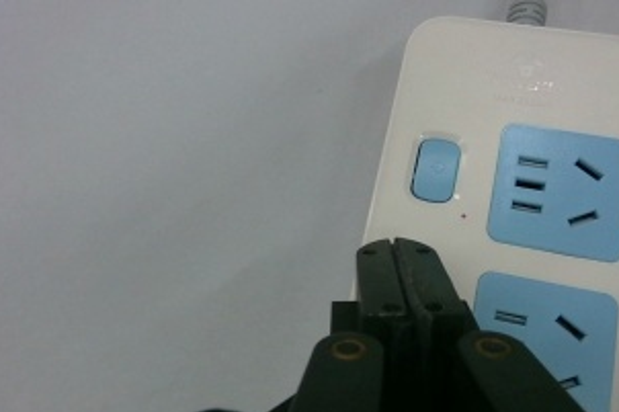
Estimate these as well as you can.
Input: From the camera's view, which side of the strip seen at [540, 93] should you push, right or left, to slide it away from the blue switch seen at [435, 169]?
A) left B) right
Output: A
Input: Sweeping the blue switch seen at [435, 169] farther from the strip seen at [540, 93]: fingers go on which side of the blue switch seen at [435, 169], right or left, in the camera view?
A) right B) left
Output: A
